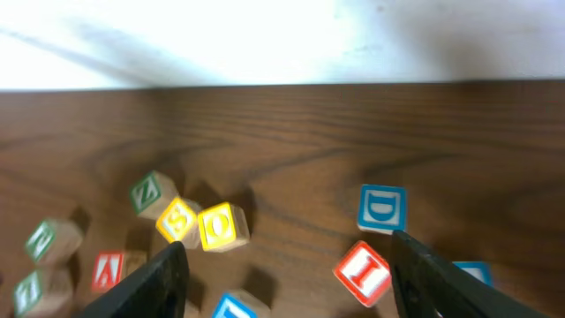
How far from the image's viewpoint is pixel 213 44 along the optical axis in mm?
251

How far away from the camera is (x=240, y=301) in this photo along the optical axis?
0.665 ft

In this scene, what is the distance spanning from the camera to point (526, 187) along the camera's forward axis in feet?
0.664

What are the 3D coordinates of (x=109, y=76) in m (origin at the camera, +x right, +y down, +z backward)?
(-0.202, -0.096, -0.337)

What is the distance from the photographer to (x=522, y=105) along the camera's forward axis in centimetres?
22.1

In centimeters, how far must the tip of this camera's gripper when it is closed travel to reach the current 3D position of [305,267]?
14.3

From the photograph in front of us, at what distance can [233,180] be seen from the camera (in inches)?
10.69

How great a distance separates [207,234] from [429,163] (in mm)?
185

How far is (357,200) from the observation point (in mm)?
232

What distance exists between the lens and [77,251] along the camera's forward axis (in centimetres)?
29.6

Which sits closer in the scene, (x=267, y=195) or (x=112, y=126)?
(x=267, y=195)

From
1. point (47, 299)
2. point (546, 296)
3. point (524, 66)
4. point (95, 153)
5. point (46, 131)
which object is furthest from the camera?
point (46, 131)

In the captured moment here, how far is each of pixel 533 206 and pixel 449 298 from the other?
0.189 m

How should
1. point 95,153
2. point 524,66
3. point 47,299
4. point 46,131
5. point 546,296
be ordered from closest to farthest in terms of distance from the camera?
point 546,296
point 524,66
point 47,299
point 95,153
point 46,131

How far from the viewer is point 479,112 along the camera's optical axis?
0.751 ft

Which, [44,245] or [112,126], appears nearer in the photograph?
[44,245]

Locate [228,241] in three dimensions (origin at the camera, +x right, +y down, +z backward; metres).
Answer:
(-0.040, 0.065, -0.221)

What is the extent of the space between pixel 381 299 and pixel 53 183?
37.8 cm

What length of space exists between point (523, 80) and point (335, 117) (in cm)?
15.1

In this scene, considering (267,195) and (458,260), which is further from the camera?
(267,195)

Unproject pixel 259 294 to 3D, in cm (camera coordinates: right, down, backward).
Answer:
(-1.6, 11.0, -22.9)

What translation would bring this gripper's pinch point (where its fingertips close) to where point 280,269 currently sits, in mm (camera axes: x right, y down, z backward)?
(1, 56, -137)

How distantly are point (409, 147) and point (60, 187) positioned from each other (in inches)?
15.01

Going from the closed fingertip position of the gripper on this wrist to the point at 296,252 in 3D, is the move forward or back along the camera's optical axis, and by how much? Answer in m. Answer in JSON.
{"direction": "forward", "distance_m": 0.138}

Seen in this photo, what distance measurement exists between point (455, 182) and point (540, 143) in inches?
2.58

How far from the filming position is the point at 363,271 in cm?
18.7

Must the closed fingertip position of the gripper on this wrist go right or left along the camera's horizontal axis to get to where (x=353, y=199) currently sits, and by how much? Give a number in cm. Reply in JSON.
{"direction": "right", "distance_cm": 6.0}
